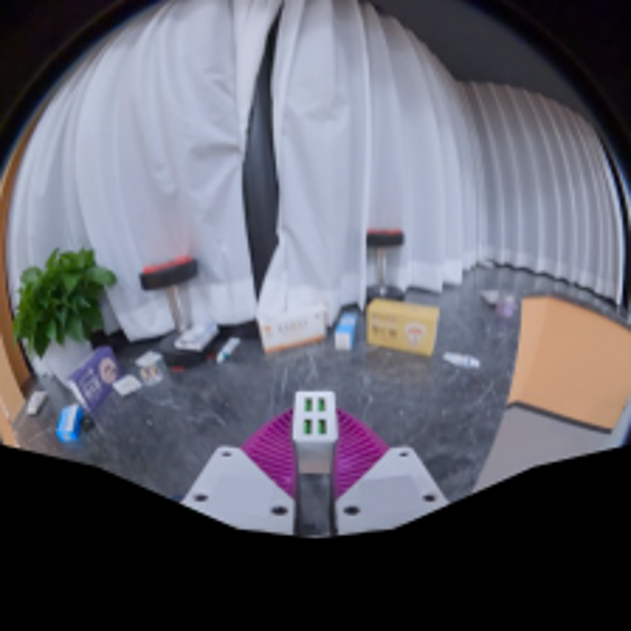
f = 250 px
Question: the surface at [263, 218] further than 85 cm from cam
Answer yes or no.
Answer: no

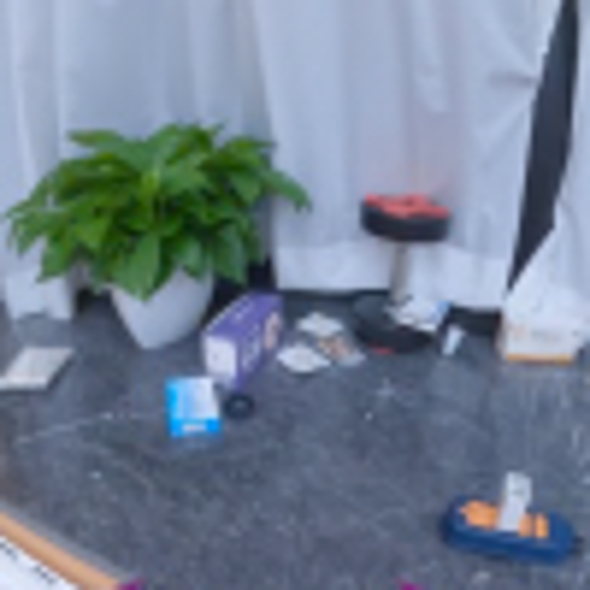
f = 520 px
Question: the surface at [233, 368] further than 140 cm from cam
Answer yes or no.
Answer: no

